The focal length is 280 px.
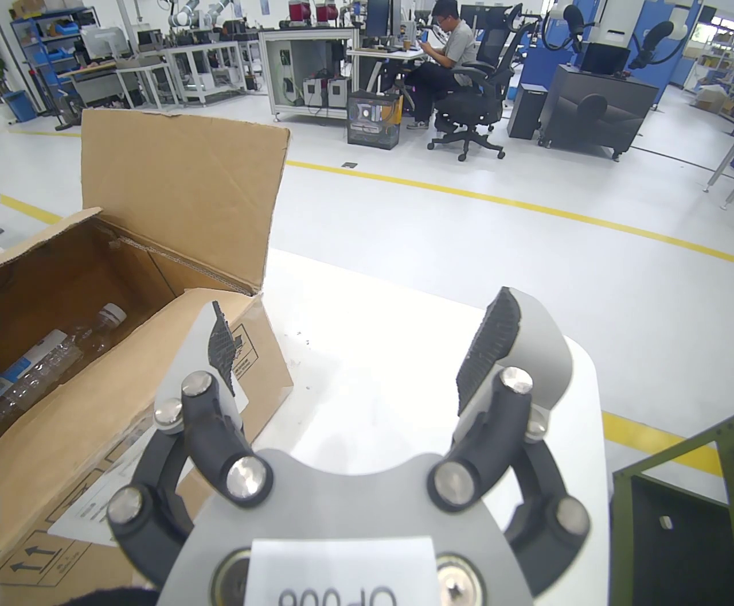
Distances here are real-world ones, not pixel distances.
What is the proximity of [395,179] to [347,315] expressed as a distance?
6.408ft

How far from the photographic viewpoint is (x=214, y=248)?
0.798 feet

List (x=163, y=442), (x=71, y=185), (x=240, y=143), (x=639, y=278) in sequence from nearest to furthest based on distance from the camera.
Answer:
(x=163, y=442)
(x=240, y=143)
(x=639, y=278)
(x=71, y=185)

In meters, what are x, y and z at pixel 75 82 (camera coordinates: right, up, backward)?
(-3.801, 2.868, -3.264)

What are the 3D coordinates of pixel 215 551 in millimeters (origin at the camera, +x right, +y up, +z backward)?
(-27, -49, -49)

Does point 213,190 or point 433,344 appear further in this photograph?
point 433,344

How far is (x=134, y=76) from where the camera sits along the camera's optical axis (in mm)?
3649

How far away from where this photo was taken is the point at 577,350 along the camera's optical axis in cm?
35.2

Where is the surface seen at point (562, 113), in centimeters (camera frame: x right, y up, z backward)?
(191.5, 169.5, -240.1)

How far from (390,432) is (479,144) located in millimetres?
3024

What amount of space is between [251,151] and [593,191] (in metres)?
2.677

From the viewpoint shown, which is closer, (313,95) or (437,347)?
(437,347)

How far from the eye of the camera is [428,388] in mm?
323

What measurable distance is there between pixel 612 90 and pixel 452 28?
1.523 meters

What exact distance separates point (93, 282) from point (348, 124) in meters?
2.725

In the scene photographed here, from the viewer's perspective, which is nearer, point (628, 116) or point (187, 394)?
point (187, 394)

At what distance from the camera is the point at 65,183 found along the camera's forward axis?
216.2cm

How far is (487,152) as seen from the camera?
246.5 cm

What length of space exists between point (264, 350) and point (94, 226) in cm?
27.2

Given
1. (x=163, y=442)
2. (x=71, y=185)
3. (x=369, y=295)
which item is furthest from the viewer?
(x=71, y=185)

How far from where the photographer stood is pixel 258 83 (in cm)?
439.7

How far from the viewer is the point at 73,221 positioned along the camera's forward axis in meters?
0.277

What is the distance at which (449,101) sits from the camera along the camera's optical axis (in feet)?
7.572
